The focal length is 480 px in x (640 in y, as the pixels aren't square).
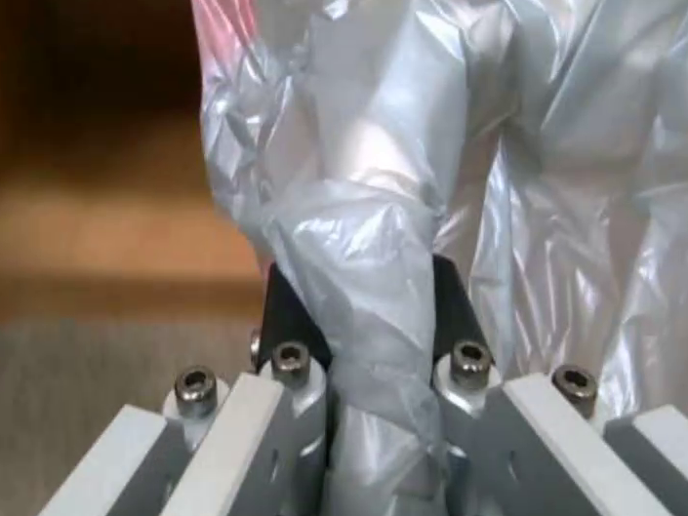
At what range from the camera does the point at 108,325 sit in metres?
0.455

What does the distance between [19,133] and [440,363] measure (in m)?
0.545

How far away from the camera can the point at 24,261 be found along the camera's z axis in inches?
16.13

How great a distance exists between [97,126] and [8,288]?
166 mm

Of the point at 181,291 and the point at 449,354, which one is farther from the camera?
the point at 181,291

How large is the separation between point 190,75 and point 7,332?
30.5 centimetres

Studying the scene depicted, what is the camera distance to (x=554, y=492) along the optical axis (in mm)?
76

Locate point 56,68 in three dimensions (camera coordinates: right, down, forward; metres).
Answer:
(-0.352, -0.174, 0.551)

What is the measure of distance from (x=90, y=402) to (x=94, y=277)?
8.5cm

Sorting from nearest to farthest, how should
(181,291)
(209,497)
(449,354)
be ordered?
(209,497)
(449,354)
(181,291)

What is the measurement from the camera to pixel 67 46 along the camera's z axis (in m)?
0.572

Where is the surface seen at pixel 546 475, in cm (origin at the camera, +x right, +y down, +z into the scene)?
(3.1, 2.6, 7.8)

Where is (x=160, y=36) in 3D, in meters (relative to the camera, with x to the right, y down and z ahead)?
(-0.240, -0.217, 0.598)

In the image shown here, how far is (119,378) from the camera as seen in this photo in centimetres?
43.1

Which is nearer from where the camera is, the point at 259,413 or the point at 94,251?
the point at 259,413

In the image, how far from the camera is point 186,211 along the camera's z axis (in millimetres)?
473

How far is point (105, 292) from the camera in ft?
1.438

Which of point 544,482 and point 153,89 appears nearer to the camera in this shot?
point 544,482

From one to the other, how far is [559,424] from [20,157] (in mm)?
546

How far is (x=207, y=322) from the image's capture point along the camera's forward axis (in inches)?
18.74

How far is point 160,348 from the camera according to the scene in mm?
452

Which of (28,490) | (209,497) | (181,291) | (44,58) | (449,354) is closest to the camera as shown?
(209,497)

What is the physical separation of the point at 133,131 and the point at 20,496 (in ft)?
0.968
